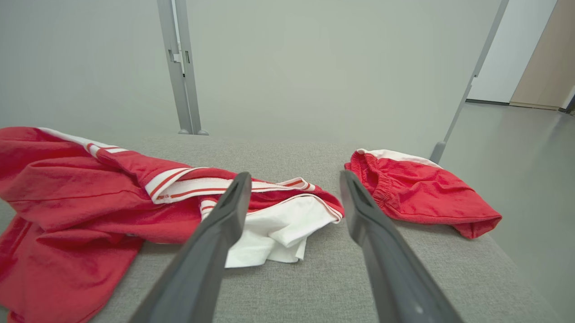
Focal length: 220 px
the depth at the garment near column 87, row 188 in metres? Answer in JSON. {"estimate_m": 0.200}
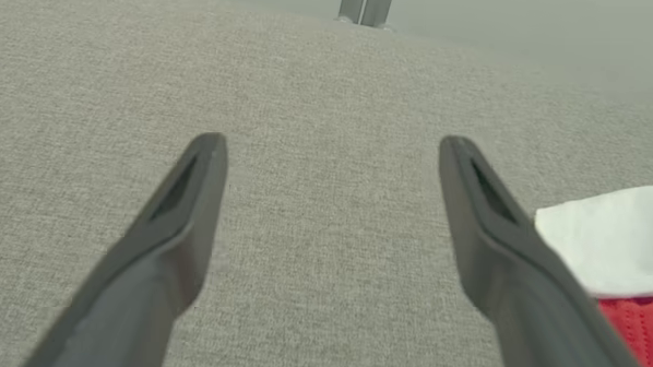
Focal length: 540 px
the depth at the surface at column 630, row 28 in metres? Answer in JSON. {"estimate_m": 0.810}
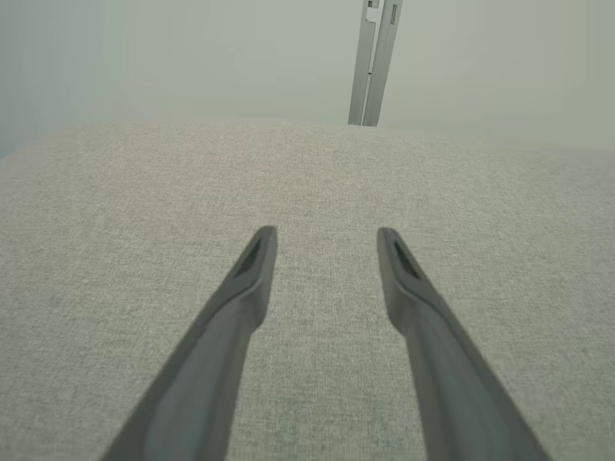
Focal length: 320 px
the depth at the surface at column 547, row 98 in metres? Answer in JSON. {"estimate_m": 0.710}
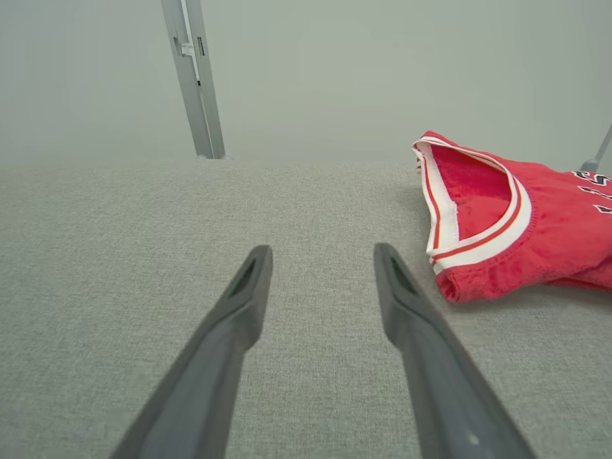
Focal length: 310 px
the depth at the surface at column 222, row 326 in metres? Answer in JSON. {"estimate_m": 0.080}
